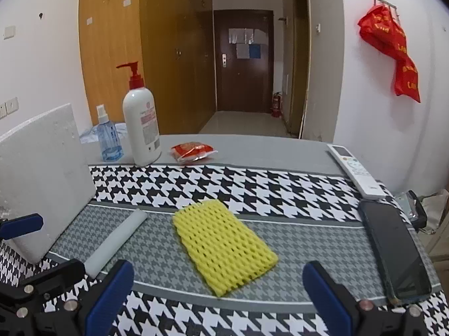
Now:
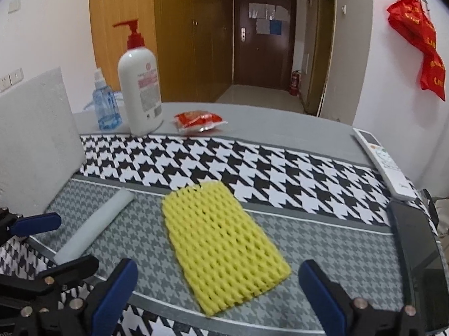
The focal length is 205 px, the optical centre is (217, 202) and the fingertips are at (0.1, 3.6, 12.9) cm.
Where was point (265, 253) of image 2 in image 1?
[257, 247]
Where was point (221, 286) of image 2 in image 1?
[226, 272]
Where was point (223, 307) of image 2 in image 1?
[229, 288]
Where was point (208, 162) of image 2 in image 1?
[205, 185]
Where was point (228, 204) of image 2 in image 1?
[225, 215]
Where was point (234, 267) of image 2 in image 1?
[235, 258]
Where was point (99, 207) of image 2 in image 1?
[117, 226]
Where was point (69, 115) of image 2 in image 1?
[80, 151]
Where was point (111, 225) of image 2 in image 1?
[130, 238]
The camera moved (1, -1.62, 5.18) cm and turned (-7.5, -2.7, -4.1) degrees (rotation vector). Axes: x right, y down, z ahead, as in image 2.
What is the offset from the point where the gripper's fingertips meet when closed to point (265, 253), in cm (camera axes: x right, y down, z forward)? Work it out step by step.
Same point in image 1: (257, 247)
Lens distortion: small
With the camera's turn undone = (257, 247) rotated by (7.5, 2.7, 4.1) degrees = (264, 223)
Shift in y = 223 - 253 = -30 px
Pixels from centre = 223 - 202 = 21 px
Depth = (focal length × move down - pixels from centre × move ahead) / shift = (205 × (-1.62) - 21 × 5.18) / (-30) = (-332.1 - 108.78) / (-30) = -440.88 / (-30) = 14.7 cm
Right of the camera ≈ 3.6 cm
Down from the camera ≈ 3.8 cm
Offset = (right, down, depth) - fingertips = (3.6, 3.8, 14.7) - (0.1, 3.6, 12.9) = (3.5, 0.2, 1.8) cm
Between the fingers? no
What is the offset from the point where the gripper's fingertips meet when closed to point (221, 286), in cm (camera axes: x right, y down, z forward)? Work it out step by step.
Same point in image 1: (226, 272)
Lens distortion: small
With the camera's turn undone = (226, 272) rotated by (7.5, 2.7, 4.1) degrees = (231, 244)
Shift in y = 244 - 286 = -42 px
Pixels from centre = 244 - 202 = 42 px
Depth = (focal length × move down - pixels from centre × move ahead) / shift = (205 × (-1.62) - 42 × 5.18) / (-42) = (-332.1 - 217.56) / (-42) = -549.66 / (-42) = 13.1 cm
Right of the camera ≈ 0.2 cm
Down from the camera ≈ 5.7 cm
Offset = (right, down, depth) - fingertips = (0.2, 5.7, 13.1) - (0.1, 3.6, 12.9) = (0.1, 2.1, 0.2) cm
Between the fingers? no
